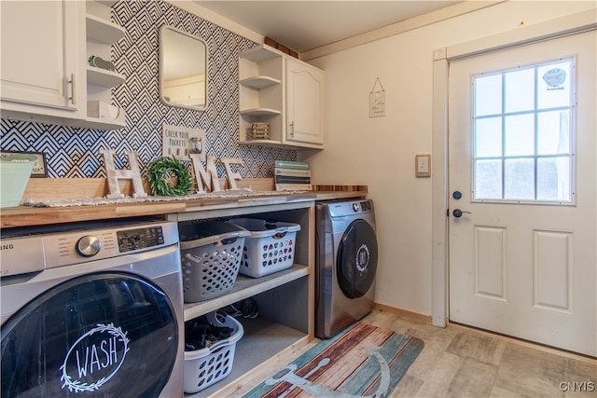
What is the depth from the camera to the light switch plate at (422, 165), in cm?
232.4
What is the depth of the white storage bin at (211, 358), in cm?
152.2
